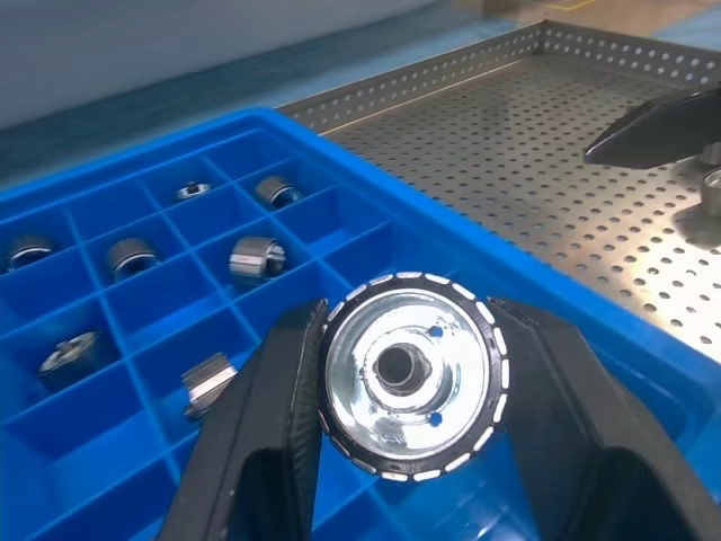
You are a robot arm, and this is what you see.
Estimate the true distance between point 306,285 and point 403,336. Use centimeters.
Somewhere around 15.0 centimeters.
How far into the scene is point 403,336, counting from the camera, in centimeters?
9.3 centimeters, roughly.
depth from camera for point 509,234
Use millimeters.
Looks like 303 millimeters.
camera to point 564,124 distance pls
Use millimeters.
About 426 millimeters.
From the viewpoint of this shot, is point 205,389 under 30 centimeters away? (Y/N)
Y
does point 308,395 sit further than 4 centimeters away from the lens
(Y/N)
Y
